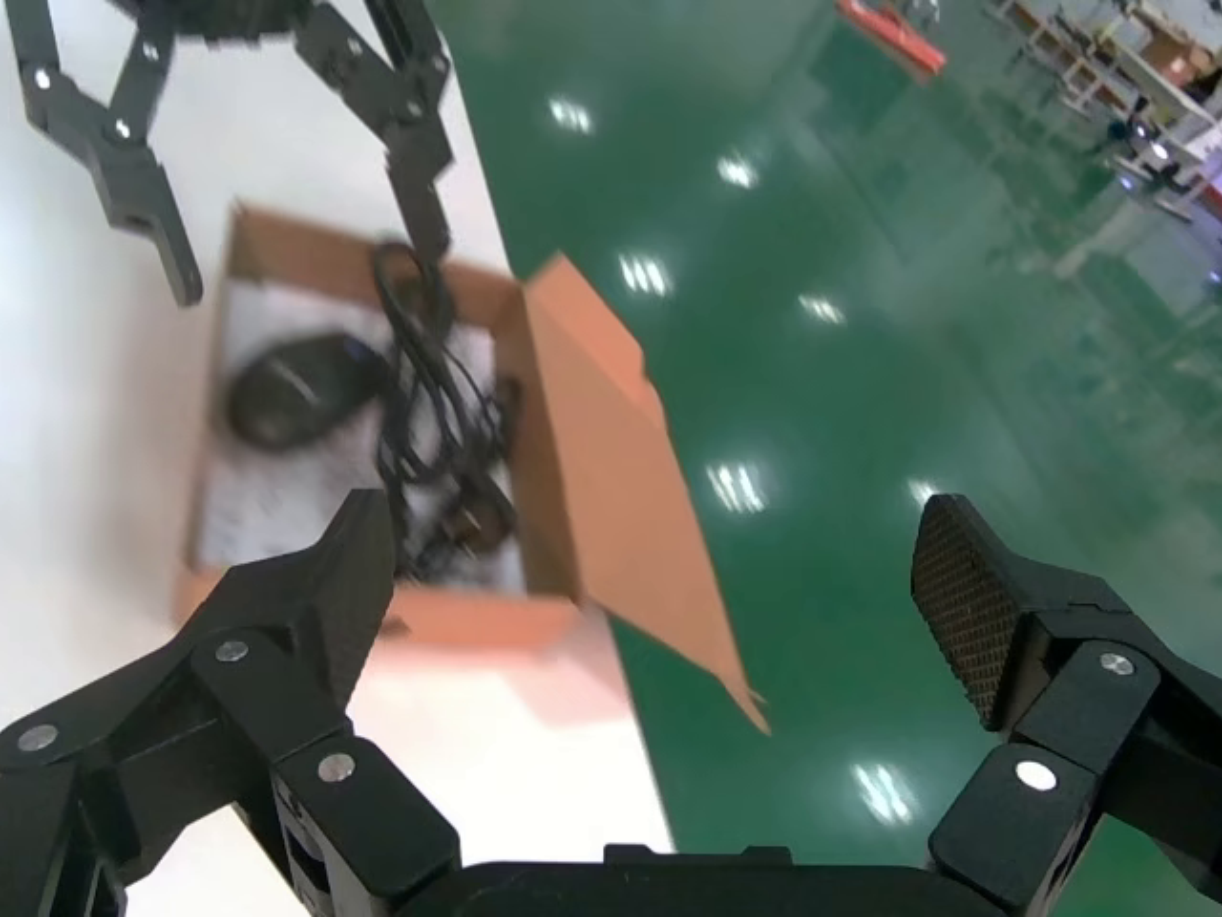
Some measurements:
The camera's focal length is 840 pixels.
Q: need width of the black mouse located at (308, 383)
(Unit: meters) Leave out the unit.
A: 0.048
Q: Need to know how long the black mouse located at (308, 383) is before moving on. (Unit: meters) Leave out the unit.
A: 0.084
Q: How far back from the lens is the brown box located at (611, 539)? (Unit: meters) Leave out the unit.
A: 0.454
